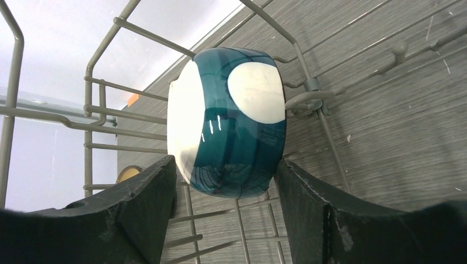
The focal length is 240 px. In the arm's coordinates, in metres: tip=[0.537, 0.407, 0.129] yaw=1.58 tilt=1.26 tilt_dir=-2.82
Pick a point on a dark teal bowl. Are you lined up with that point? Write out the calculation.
Dark teal bowl: at (237, 132)
Spot straight below the gripper: (225, 163)
Gap right in the image ≈ 0.023 m
Gap up in the image ≈ 0.013 m
Image right, in the arm's axes = (cos(yaw), sin(yaw)) = (cos(1.58), sin(1.58)) = (-0.009, 1.000)
Image up, in the arm's axes = (-sin(yaw), cos(yaw)) = (-1.000, -0.009)
Move = gap right × image right + gap up × image up = 0.023 × (-0.009, 1.000) + 0.013 × (-1.000, -0.009) = (-0.013, 0.023) m
Goal = tip + move = (0.537, 0.407) + (-0.013, 0.023) = (0.524, 0.430) m
Distance to move = √((-0.013)² + 0.023²) = 0.026 m
Lined up (within 0.02 m)? 0.026 ≥ 0.02, so no
